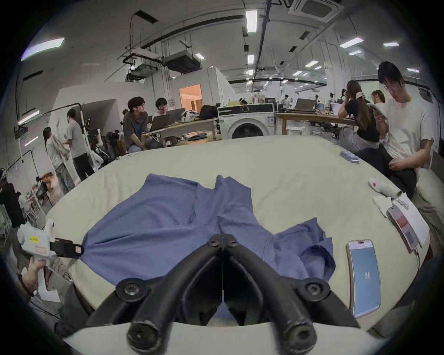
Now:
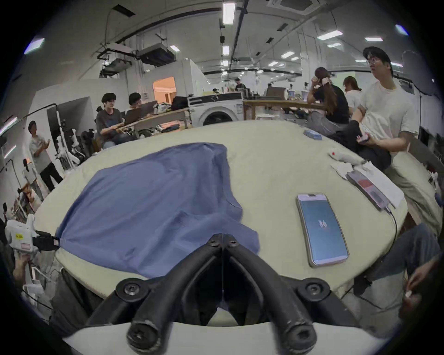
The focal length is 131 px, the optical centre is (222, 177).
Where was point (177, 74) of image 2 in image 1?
[203, 82]
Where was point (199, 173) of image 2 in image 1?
[243, 207]
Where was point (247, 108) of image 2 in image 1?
[278, 121]
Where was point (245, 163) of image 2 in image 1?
[291, 196]
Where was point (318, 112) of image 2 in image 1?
[349, 127]
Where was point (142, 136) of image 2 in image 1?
[168, 142]
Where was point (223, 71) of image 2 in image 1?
[248, 80]
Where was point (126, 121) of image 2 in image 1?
[152, 126]
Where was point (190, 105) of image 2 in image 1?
[219, 115]
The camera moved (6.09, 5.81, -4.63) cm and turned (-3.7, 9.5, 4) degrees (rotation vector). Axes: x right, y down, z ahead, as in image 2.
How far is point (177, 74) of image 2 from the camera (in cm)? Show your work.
Same point in image 1: (203, 82)
Lens distortion: too large to triangulate
Depth ≈ 451.4 cm
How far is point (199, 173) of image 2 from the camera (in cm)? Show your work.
Same point in image 1: (243, 207)
Lens distortion: small
Corrected for the turn = (243, 207) rotated by (3.7, -9.5, -4) degrees = (223, 197)
Shift in x = 223 - 199 = 24 px
Pixels from centre = 223 - 222 = 1 px
Depth = (focal length * move right - pixels from centre * move ahead) / shift = (131 * 6.09 - 1 * (-4.63)) / 24 = (797.79 - (-4.63)) / 24 = 802.42 / 24 = 33.4 cm
